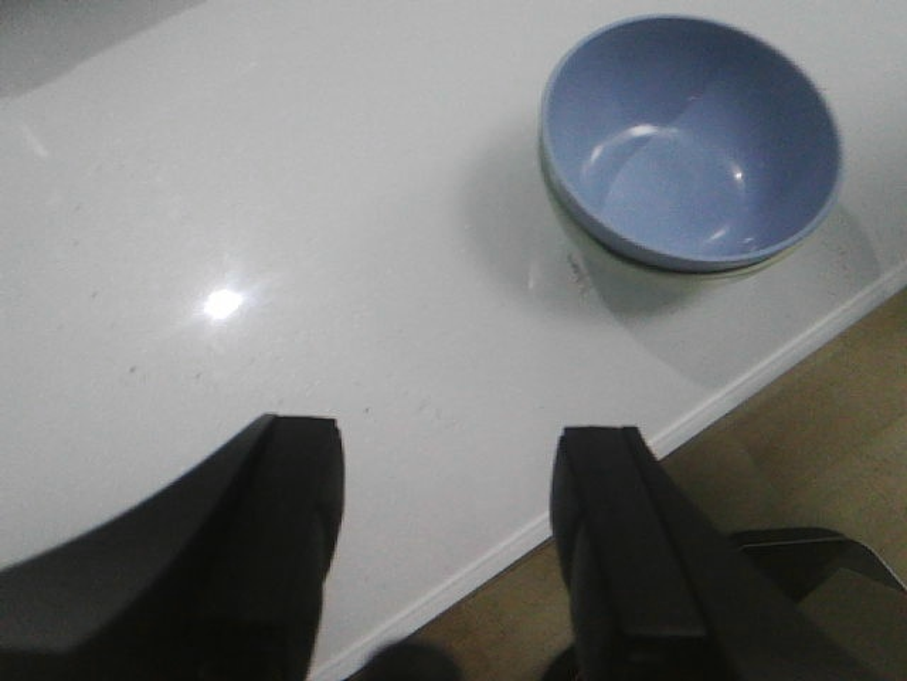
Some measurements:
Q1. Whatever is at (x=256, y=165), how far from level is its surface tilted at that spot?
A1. 0 degrees.

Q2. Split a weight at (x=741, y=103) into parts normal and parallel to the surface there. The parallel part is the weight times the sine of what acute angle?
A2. 69 degrees.

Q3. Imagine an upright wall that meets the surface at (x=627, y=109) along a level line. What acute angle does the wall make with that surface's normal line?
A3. 54 degrees.

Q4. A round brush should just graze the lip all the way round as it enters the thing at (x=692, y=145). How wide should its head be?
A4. 129mm.

